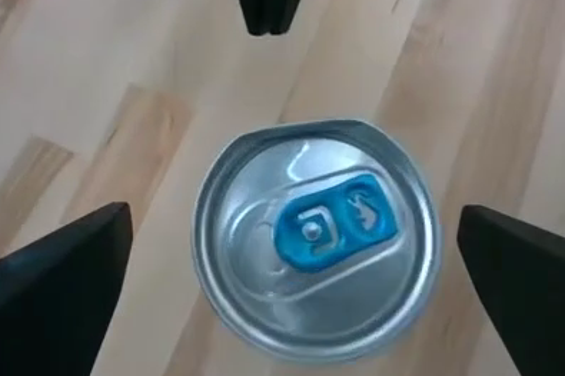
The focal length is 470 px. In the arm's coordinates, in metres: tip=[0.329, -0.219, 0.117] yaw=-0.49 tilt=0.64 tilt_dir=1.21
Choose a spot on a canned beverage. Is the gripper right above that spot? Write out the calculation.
Canned beverage: at (318, 229)
Where the gripper would land: (297, 223)
Gap right in the image ≈ 0.005 m
Gap up in the image ≈ -0.003 m
Image right, in the arm's axes = (cos(yaw), sin(yaw)) = (cos(-0.49), sin(-0.49)) = (0.882, -0.471)
Image up, in the arm's axes = (-sin(yaw), cos(yaw)) = (0.471, 0.882)
Move = gap right × image right + gap up × image up = 0.005 × (0.882, -0.471) + (-0.003) × (0.471, 0.882) = (0.003, -0.005) m
Goal = tip + move = (0.329, -0.219) + (0.003, -0.005) = (0.332, -0.224) m
Distance to move = √(0.003² + (-0.005)²) = 0.006 m
Lined up (within 0.02 m)? 0.006 < 0.02, so yes
